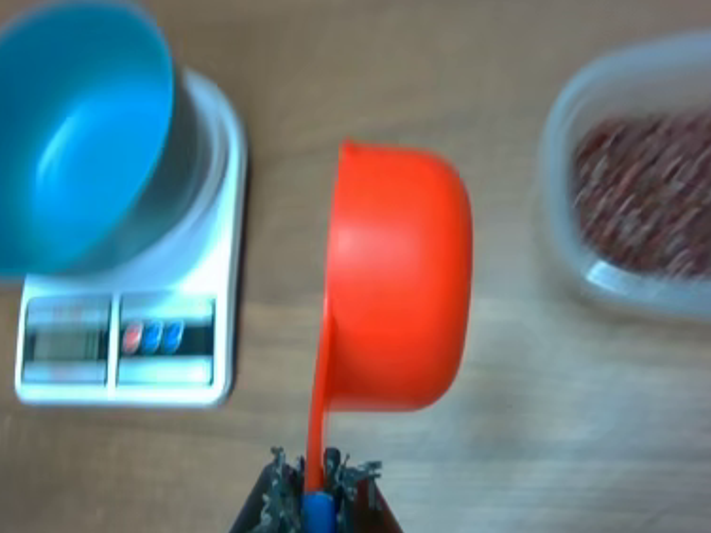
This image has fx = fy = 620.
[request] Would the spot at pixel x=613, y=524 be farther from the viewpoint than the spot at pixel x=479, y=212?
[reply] No
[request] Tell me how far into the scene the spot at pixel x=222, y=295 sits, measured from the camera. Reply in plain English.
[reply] Close to 35.7 centimetres.
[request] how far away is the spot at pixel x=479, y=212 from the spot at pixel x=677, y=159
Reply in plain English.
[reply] roughly 10.3 centimetres
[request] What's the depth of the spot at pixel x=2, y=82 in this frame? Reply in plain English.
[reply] Roughly 37.0 centimetres from the viewpoint.
